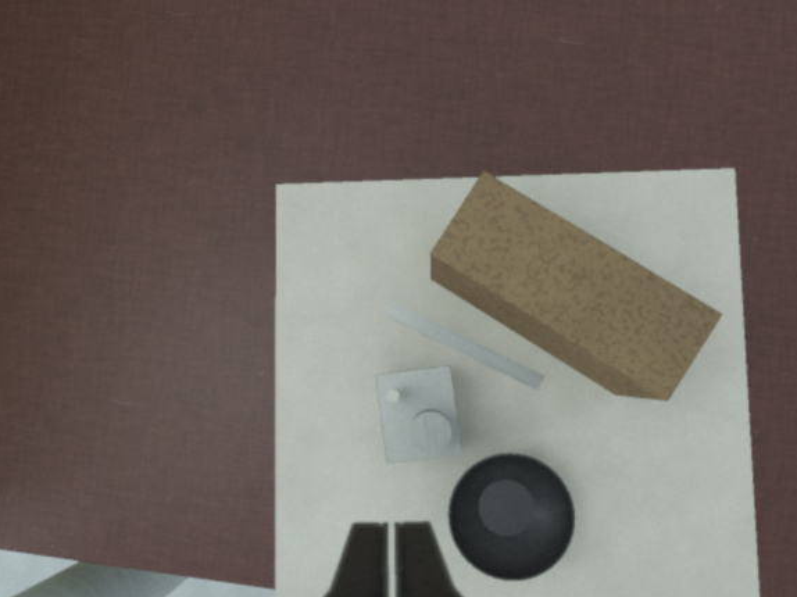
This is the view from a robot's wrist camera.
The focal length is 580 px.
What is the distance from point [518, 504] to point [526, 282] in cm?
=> 20
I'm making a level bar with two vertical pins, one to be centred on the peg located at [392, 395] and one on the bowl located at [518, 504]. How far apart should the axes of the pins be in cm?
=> 13
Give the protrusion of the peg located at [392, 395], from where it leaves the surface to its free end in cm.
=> 4
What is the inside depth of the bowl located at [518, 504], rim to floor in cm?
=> 3
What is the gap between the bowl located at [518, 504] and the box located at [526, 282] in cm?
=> 8
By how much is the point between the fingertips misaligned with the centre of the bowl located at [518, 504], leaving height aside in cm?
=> 10
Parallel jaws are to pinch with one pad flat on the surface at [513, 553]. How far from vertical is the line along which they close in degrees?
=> 44
